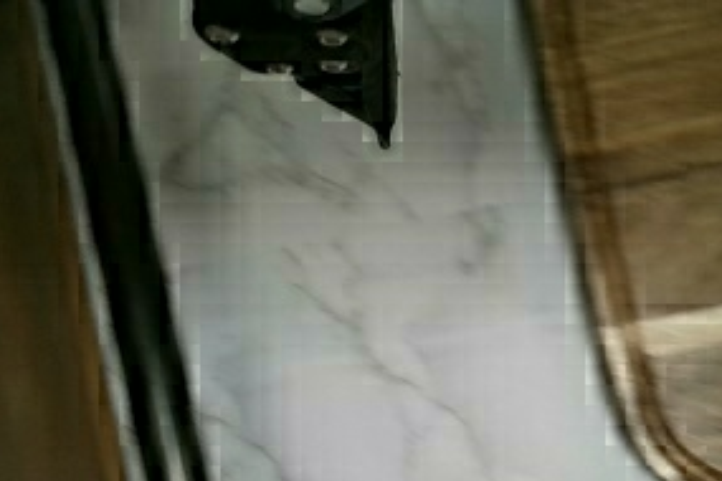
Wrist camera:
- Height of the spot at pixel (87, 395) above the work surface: 0.8 inches
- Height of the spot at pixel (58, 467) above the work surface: 2.2 inches
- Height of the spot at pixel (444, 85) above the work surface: 0.0 inches
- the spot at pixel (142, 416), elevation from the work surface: 3.2 inches
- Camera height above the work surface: 13.5 inches
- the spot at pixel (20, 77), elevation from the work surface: 0.9 inches
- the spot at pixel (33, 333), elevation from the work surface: 2.1 inches
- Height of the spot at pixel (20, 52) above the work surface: 0.7 inches
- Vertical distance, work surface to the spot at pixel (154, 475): 3.2 inches
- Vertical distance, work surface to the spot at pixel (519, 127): 0.0 inches
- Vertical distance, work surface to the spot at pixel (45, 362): 1.9 inches
